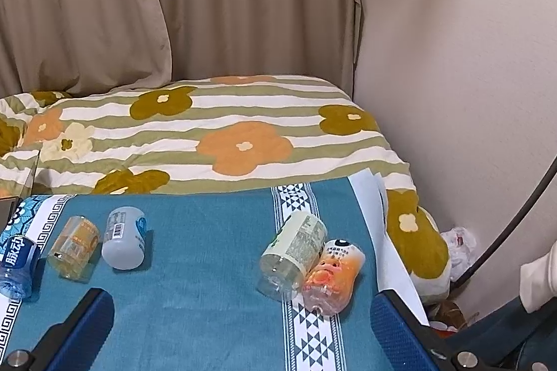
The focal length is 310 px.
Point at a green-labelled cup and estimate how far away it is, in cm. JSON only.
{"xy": [292, 247], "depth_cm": 35.9}
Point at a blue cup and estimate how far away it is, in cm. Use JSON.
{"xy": [16, 265], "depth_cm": 35.4}
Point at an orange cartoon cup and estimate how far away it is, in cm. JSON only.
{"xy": [332, 276], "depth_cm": 33.0}
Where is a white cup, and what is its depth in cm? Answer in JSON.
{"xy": [124, 237], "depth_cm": 38.6}
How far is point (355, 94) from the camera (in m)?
1.386
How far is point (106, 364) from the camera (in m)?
0.313
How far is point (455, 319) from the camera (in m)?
0.692
